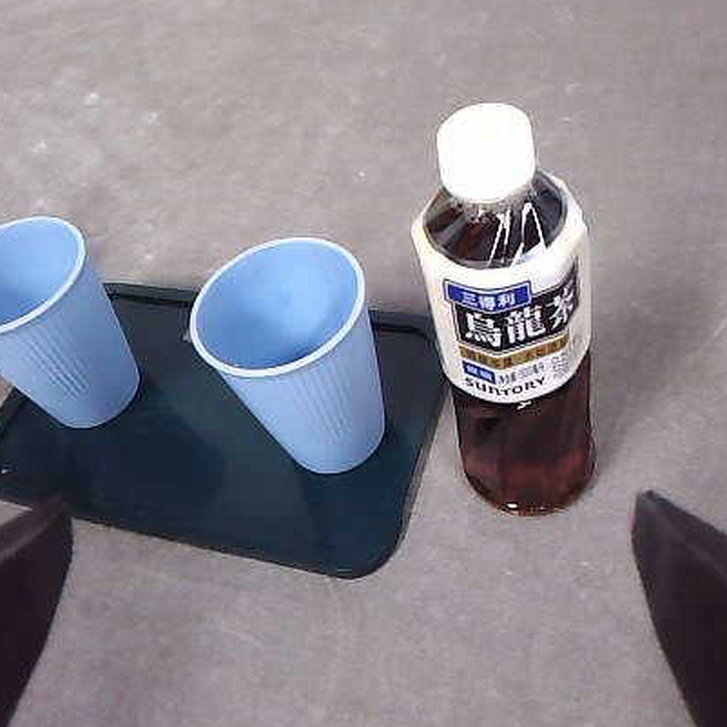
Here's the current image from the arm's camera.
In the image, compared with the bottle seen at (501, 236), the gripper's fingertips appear lower.
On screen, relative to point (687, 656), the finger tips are higher.
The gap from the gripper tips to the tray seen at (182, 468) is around 34.6cm.
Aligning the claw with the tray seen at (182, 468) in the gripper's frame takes 9.4cm to the left and 16.6cm down.
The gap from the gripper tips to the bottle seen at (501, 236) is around 16.9cm.
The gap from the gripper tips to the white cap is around 17.2cm.
